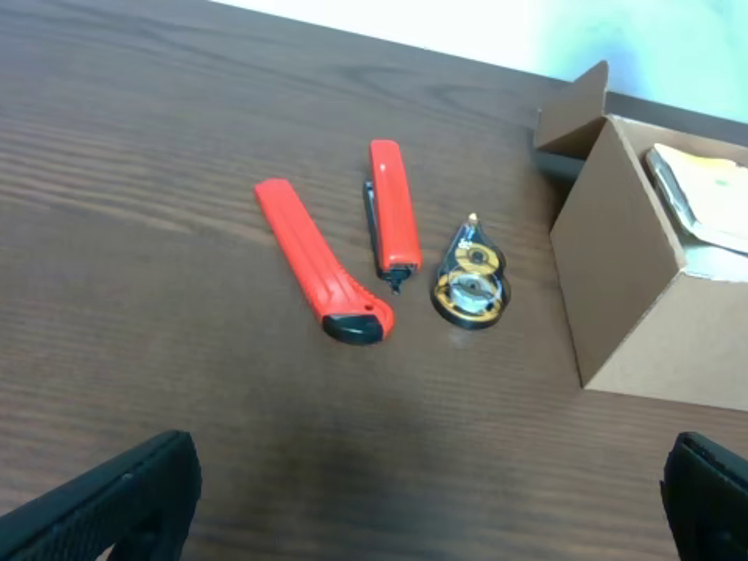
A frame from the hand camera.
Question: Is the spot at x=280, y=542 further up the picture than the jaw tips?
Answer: no

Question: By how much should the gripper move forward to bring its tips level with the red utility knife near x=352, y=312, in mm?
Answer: 162

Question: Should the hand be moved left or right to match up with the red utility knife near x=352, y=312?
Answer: left

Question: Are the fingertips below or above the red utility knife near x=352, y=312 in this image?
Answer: below

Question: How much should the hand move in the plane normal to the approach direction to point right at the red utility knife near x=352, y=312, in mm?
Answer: left by 39 / down by 60

